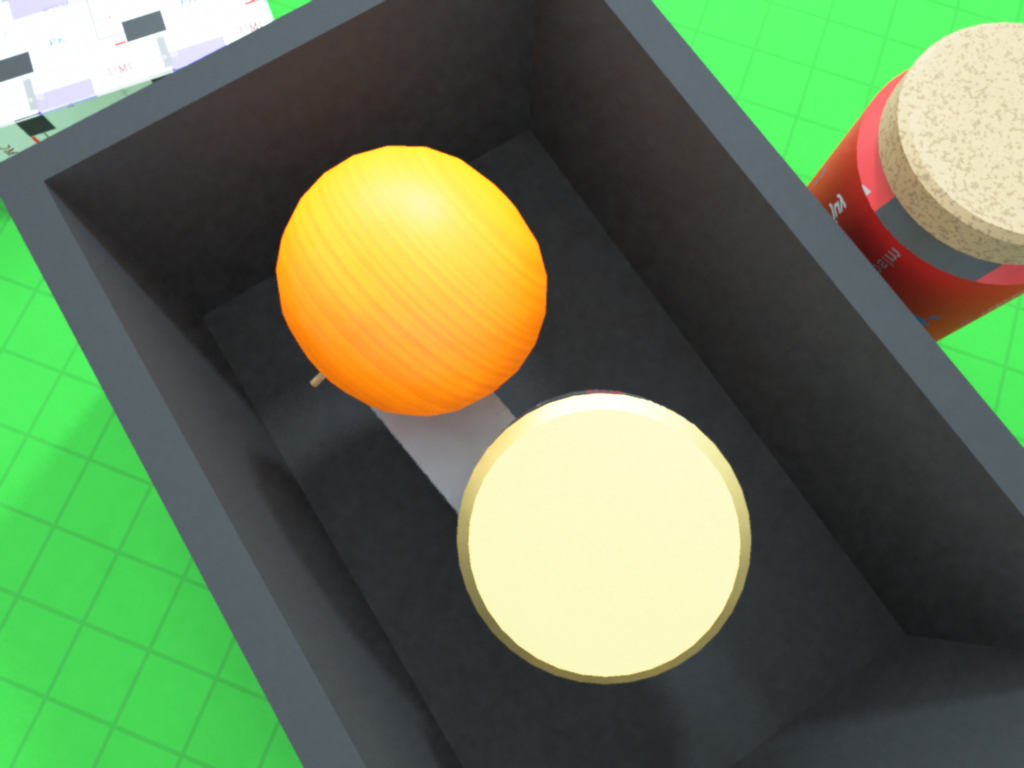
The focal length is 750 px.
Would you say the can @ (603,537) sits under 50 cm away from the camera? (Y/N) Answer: Y
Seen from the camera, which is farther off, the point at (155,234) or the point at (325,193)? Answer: The point at (155,234)
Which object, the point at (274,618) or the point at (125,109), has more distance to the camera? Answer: The point at (125,109)
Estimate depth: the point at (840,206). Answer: ~23.2 cm
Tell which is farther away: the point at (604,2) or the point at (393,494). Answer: The point at (393,494)
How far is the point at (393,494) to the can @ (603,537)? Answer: ~12.6 cm
